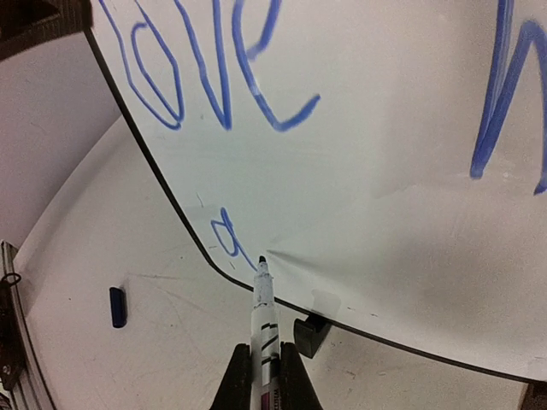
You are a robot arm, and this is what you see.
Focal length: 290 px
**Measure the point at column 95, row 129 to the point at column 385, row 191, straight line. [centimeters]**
56.9

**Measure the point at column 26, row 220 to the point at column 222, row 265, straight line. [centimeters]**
49.7

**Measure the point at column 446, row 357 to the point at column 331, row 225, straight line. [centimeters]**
11.6

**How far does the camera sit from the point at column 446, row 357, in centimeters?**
13.2

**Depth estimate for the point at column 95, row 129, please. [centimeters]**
49.1

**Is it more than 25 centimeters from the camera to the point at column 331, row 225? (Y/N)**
N.

